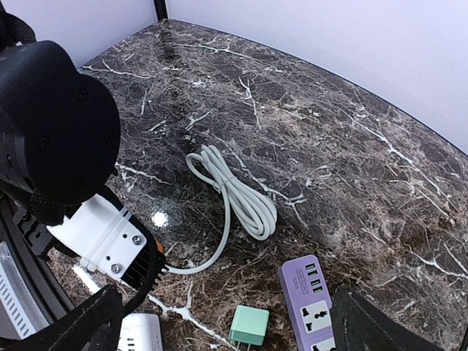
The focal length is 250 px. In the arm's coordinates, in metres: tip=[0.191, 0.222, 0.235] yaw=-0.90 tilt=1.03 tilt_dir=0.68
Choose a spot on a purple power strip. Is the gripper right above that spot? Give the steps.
Purple power strip: at (311, 292)
Where the gripper would land: (231, 316)
Offset right in the picture ≈ 0.097 m
Offset up in the picture ≈ 0.023 m
Picture right, in the arm's axes = (cos(yaw), sin(yaw)) = (cos(-0.90), sin(-0.90)) = (0.622, -0.783)
Picture up, in the arm's axes = (-sin(yaw), cos(yaw)) = (0.783, 0.622)
Move = offset right × picture right + offset up × picture up = 0.097 × (0.622, -0.783) + 0.023 × (0.783, 0.622) = (0.078, -0.062) m
New position = tip + move = (0.191, 0.222) + (0.078, -0.062) = (0.269, 0.160) m
Length of the move = √(0.078² + (-0.062)²) = 0.100 m
Lined up (within 0.02 m)? 0.100 ≥ 0.02, so no
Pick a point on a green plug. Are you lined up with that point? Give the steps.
Green plug: at (248, 325)
Where the gripper would land: (231, 316)
Offset right in the picture ≈ 0.021 m
Offset up in the picture ≈ -0.013 m
Picture right, in the arm's axes = (cos(yaw), sin(yaw)) = (cos(-0.90), sin(-0.90)) = (0.622, -0.783)
Picture up, in the arm's axes = (-sin(yaw), cos(yaw)) = (0.783, 0.622)
Move = offset right × picture right + offset up × picture up = 0.021 × (0.622, -0.783) + (-0.013) × (0.783, 0.622) = (0.003, -0.025) m
New position = tip + move = (0.191, 0.222) + (0.003, -0.025) = (0.194, 0.197) m
Length of the move = √(0.003² + (-0.025)²) = 0.025 m
Lined up (within 0.02 m)? 0.025 ≥ 0.02, so no
